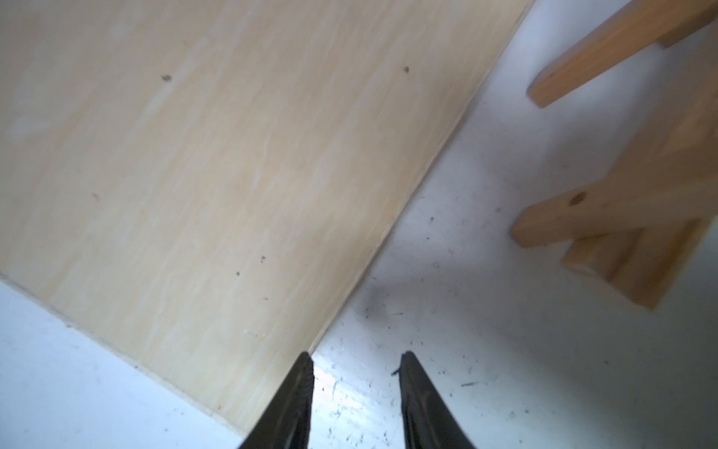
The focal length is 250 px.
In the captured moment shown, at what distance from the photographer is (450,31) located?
0.470ft

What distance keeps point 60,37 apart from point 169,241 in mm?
105

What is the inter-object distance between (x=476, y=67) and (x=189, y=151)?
16.5 centimetres

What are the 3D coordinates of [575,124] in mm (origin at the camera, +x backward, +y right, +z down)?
(-155, 136, -56)

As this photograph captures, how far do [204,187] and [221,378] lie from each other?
9.2cm

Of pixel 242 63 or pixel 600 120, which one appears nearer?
pixel 242 63

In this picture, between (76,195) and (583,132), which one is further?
(583,132)

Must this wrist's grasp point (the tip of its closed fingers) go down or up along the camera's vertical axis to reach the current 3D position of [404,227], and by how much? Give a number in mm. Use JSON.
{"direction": "up", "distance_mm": 48}

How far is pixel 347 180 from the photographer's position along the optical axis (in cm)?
13.6

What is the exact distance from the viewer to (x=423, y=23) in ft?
0.462

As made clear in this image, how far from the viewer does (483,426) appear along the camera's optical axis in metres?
0.146

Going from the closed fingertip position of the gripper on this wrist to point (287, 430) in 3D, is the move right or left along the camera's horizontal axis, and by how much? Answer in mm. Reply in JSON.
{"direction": "left", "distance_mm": 18}

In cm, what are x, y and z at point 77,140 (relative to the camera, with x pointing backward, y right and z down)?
(-12.3, -13.7, -3.7)

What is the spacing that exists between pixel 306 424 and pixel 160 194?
4.70 inches

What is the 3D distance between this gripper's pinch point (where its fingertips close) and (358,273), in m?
0.051

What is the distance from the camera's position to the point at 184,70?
12.8 centimetres

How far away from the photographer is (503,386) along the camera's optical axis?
0.484 ft

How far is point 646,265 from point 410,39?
0.481 ft

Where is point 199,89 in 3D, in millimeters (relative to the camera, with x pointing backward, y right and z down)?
(-128, -80, -63)

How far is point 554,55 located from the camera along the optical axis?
0.155 metres

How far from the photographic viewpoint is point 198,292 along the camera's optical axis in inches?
5.03

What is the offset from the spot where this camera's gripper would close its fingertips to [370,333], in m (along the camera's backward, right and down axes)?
(-0.046, 0.007, 0.008)

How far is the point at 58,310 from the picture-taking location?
12.3 cm

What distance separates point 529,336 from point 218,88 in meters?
0.216
